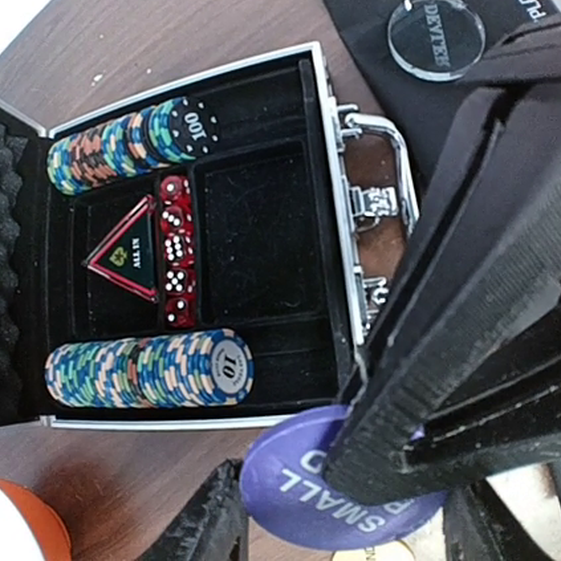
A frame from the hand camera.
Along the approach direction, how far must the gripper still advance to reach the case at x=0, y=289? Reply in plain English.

Counting only the direction the gripper points, the case at x=0, y=289 is ahead of the jaw tips by 0.13 meters.

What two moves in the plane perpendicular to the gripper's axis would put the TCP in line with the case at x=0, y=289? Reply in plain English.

The alignment correction needed for the case at x=0, y=289 in the tool frame is 0.22 meters to the left and 0.03 meters down.

